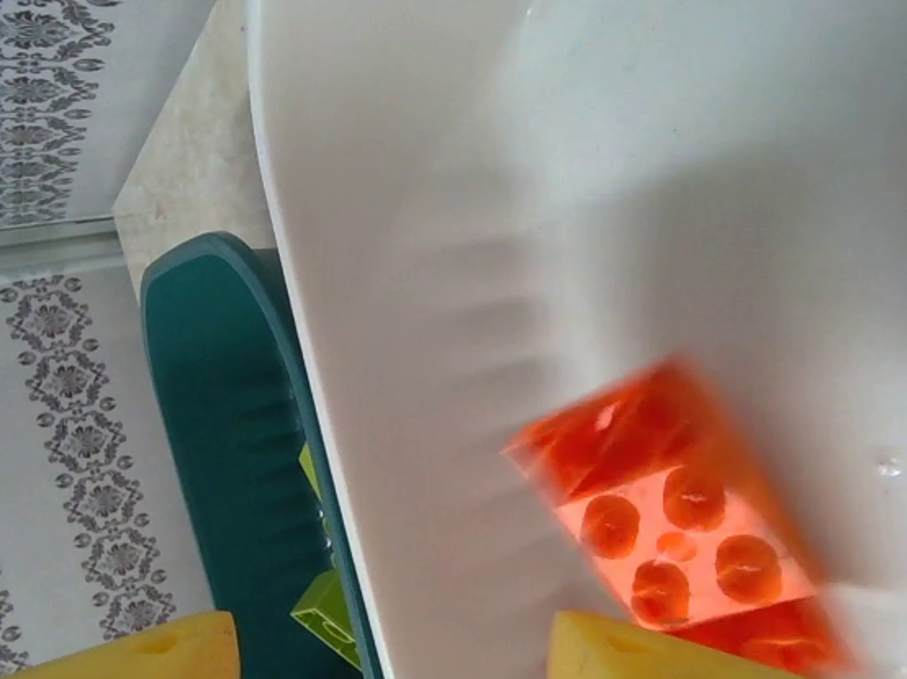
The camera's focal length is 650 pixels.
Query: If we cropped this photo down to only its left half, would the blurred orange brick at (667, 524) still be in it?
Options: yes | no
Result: no
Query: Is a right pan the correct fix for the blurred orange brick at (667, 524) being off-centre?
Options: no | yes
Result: yes
